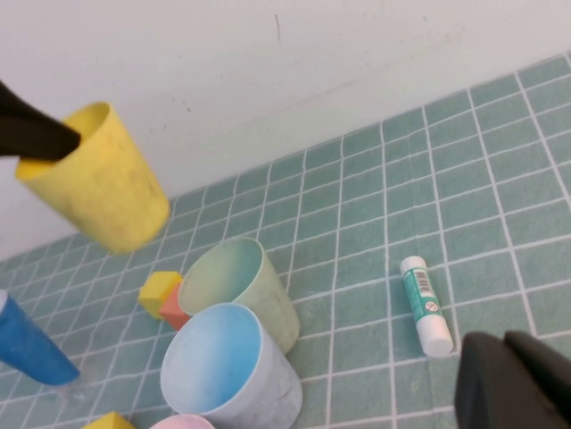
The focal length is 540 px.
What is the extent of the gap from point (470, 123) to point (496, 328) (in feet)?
0.808

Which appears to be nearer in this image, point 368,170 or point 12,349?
point 12,349

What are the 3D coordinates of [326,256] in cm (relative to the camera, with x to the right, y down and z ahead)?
(4.5, 3.3, 50.5)

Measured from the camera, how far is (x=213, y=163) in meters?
0.671

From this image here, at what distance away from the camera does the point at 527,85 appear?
54.5 cm

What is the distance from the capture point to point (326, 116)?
62.0 cm

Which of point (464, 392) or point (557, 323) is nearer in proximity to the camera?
point (464, 392)

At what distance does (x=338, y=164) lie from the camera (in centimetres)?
59.9

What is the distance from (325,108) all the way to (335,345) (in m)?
0.294

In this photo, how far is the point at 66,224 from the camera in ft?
2.469

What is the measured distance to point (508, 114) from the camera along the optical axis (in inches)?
20.76

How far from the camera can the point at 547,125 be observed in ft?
1.617

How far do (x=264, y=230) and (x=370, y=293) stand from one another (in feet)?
0.545

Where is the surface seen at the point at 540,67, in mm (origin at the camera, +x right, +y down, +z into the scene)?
(267, -158, 556)

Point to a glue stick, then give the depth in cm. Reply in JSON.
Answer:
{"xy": [424, 304], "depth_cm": 39.0}

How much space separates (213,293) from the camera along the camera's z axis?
450 millimetres

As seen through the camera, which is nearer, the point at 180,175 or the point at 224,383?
the point at 224,383

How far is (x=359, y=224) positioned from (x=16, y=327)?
312mm
